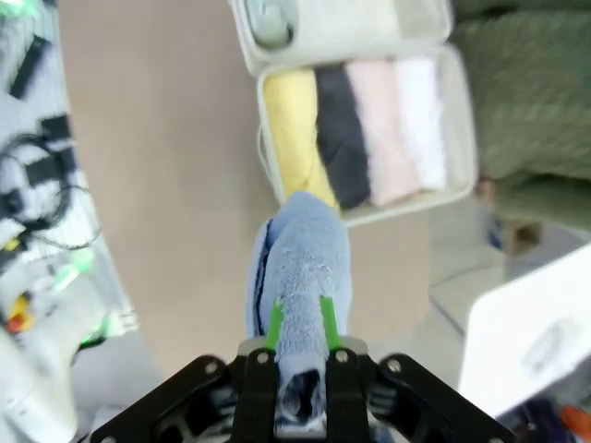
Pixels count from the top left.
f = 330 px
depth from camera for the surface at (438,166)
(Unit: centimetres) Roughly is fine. That's 49 centimetres.
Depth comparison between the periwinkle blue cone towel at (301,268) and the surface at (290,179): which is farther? The surface at (290,179) is the more distant one.
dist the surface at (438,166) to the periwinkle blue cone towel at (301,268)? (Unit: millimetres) It comes to 423 millimetres.
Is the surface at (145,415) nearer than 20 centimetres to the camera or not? Yes.
